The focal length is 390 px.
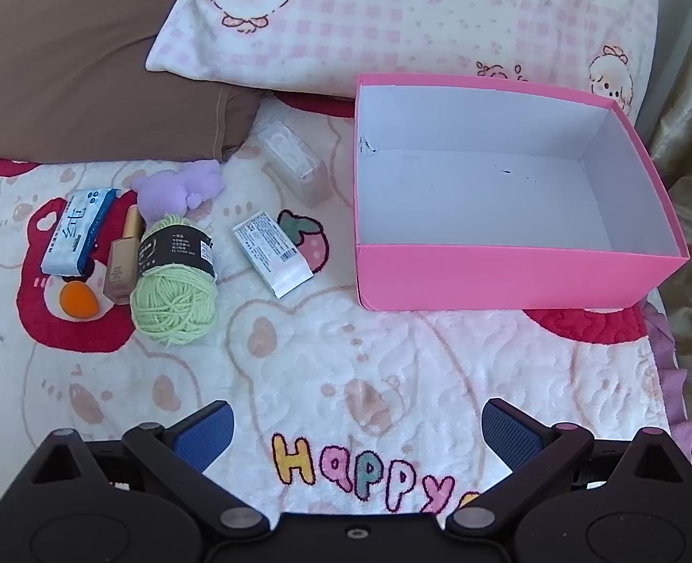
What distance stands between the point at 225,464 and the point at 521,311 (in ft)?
0.975

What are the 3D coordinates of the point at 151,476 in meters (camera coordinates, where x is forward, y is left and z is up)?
(0.066, 0.040, -0.039)

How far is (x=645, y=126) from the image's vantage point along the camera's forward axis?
516 mm

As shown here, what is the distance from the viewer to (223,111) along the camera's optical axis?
422 millimetres

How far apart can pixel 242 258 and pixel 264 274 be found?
4.8 centimetres

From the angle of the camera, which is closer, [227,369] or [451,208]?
[227,369]

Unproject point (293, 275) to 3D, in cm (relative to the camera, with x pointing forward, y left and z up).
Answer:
(36.0, 4.8, 0.6)

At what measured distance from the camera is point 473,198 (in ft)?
1.321

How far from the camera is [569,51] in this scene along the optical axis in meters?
0.379

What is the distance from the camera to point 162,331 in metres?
0.304

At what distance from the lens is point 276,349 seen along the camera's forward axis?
341 millimetres

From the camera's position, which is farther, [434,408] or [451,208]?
[451,208]

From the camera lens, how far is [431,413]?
1.006 ft

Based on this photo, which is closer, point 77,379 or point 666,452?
point 666,452

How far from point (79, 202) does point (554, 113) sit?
57.0 centimetres

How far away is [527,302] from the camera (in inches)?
12.84

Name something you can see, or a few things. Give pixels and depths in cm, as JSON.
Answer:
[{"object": "empty pink box", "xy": [514, 276], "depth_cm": 28.3}, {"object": "purple plush", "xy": [178, 188], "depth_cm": 39.8}, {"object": "green yarn ball", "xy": [174, 286], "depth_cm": 30.6}, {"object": "pink checked pillow", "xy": [414, 22], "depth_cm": 38.2}, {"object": "blue wipes pack", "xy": [75, 231], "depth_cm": 39.2}, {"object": "orange sponge egg", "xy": [78, 299], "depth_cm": 35.3}]

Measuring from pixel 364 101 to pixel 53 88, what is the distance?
44.7 centimetres
